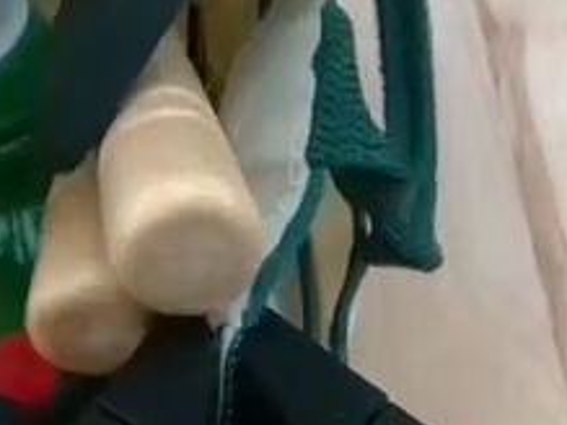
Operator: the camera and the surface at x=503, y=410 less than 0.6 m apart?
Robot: yes
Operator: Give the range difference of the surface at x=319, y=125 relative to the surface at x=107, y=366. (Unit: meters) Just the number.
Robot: 0.022
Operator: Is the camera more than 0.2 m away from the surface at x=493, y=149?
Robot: yes
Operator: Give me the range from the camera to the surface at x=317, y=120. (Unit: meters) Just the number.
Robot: 0.116
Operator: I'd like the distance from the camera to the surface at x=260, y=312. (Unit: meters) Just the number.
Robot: 0.100
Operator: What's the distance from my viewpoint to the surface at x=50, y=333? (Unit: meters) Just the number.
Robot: 0.093
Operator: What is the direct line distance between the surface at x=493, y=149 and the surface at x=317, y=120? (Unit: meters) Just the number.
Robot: 0.175
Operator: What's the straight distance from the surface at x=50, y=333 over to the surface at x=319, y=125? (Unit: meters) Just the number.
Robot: 0.046
